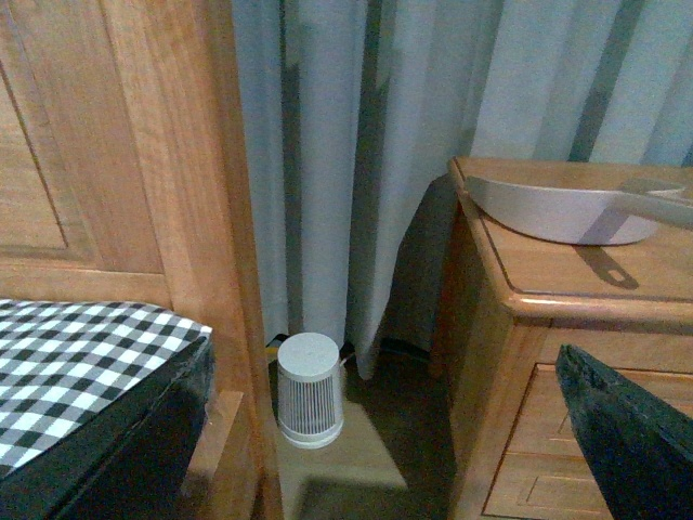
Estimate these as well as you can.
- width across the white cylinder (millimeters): 116
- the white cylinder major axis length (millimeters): 221
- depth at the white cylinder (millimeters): 763
